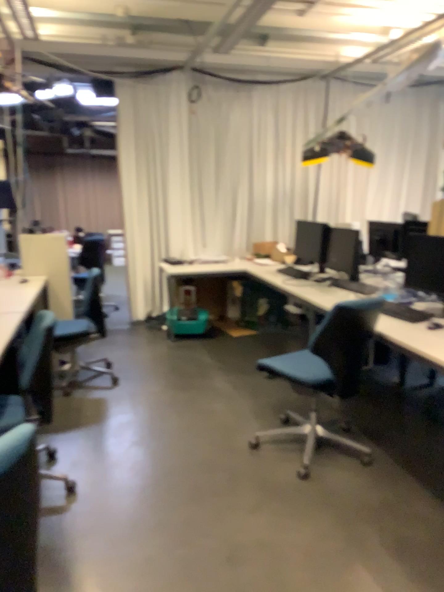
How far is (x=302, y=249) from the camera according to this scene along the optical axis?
478cm

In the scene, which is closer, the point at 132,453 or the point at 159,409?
the point at 132,453

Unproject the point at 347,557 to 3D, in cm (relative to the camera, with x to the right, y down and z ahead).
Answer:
(51, 108, 201)

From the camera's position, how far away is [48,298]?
183 inches

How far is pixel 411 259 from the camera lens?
324 cm

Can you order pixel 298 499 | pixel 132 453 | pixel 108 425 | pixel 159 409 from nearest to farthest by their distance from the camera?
pixel 298 499 → pixel 132 453 → pixel 108 425 → pixel 159 409

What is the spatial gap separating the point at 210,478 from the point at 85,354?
2197 millimetres

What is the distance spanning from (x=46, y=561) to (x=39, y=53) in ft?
14.2

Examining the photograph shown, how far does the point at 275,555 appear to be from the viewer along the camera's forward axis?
202 centimetres

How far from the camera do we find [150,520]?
2242 millimetres

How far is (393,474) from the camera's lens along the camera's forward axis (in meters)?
2.61

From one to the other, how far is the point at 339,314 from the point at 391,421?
121 cm

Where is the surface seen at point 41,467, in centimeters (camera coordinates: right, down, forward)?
(-98, 93, 263)

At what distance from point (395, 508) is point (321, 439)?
0.58 m

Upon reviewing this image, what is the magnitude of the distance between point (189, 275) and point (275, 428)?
7.27 ft

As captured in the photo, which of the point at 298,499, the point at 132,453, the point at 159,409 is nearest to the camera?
the point at 298,499

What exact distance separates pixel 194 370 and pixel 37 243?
76.6 inches

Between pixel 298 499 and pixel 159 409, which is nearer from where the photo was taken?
pixel 298 499

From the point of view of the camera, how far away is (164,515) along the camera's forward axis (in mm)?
2273

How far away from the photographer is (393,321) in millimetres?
2727

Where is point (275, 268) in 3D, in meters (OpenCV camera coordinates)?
(0.51, -0.25, 4.75)

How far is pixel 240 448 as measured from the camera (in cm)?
287
